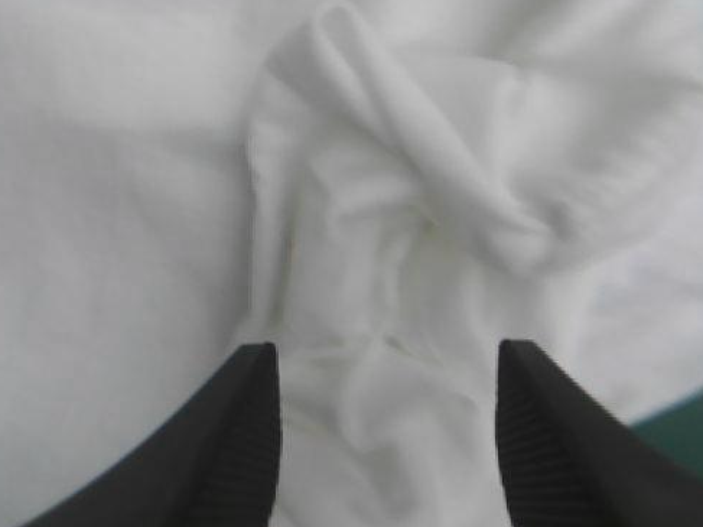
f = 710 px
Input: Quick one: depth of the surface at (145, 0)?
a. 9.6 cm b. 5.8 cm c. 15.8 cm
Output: c
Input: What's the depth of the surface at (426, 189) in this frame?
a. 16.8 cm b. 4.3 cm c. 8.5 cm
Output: a
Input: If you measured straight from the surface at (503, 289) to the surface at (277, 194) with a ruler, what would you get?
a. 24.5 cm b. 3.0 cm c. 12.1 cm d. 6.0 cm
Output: d
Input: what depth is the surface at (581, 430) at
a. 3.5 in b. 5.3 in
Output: a
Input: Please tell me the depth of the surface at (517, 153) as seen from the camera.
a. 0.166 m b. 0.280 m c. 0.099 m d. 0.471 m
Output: a
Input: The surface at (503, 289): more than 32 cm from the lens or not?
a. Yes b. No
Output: b
